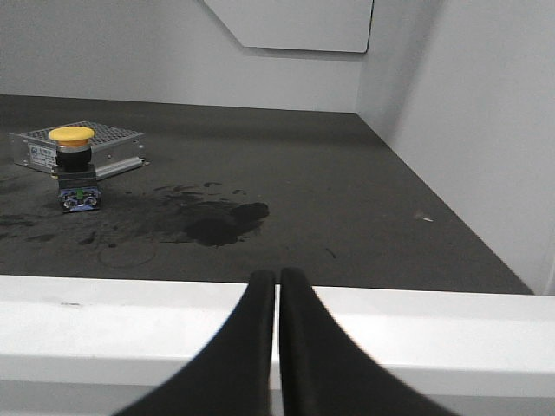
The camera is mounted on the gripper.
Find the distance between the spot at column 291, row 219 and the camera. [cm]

About 42.4 cm

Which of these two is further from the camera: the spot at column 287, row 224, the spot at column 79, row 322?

The spot at column 287, row 224

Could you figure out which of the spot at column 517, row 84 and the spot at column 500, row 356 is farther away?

The spot at column 517, row 84

